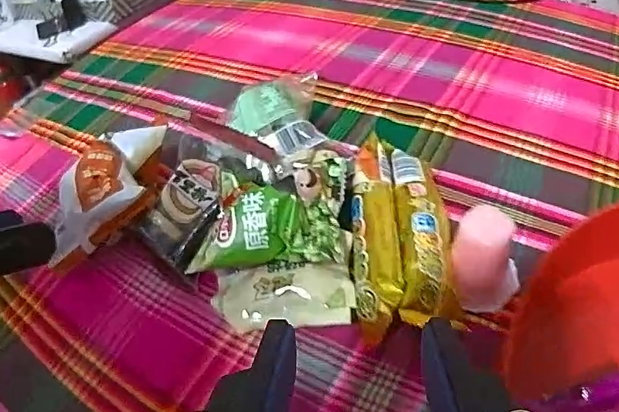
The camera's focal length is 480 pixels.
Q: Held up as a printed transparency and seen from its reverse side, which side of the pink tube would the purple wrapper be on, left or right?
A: left
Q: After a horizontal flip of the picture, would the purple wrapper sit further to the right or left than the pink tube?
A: left
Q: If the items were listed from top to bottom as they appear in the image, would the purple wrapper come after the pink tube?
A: yes
